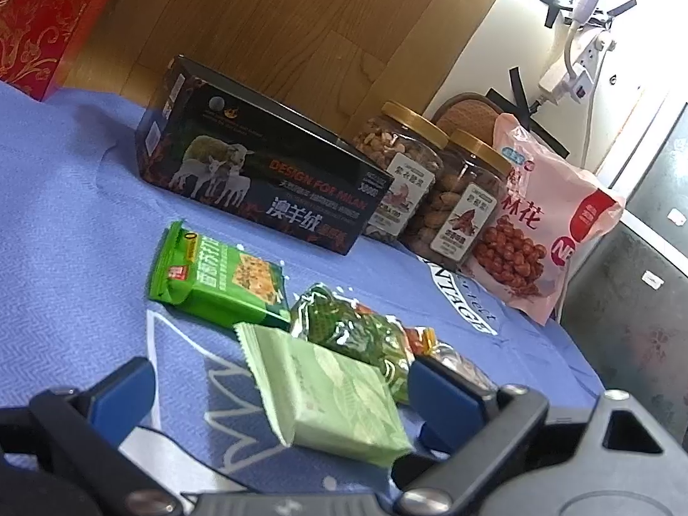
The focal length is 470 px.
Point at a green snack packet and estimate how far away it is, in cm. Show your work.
Pixel: (218, 283)
Endpoints: (157, 256), (286, 306)
Size in pixels = sqrt((286 - 157)^2 + (306 - 256)^2) = 138 px
True size: about 7.0 cm
Distance = focal length * true size / size in pixels = 470 * 7.0 / 138 = 23.8 cm
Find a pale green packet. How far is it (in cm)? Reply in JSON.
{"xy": [326, 402], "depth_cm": 18.3}
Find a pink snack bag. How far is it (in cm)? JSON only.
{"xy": [556, 206], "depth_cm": 56.3}
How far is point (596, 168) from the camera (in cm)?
72.7
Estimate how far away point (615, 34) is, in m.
0.579
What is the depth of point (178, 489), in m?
0.136
